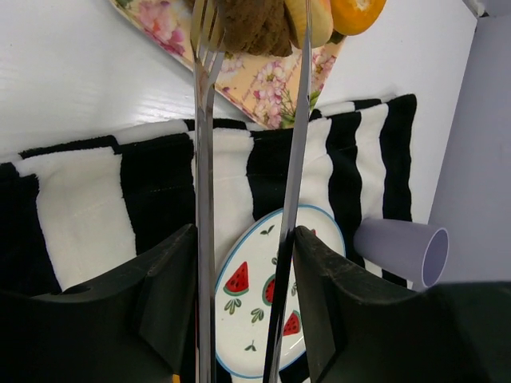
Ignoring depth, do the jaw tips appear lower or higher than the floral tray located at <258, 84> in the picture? In the picture, the jaw tips appear lower than the floral tray located at <258, 84>.
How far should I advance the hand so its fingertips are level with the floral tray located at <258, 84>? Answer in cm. The floral tray located at <258, 84>: 18.5 cm.
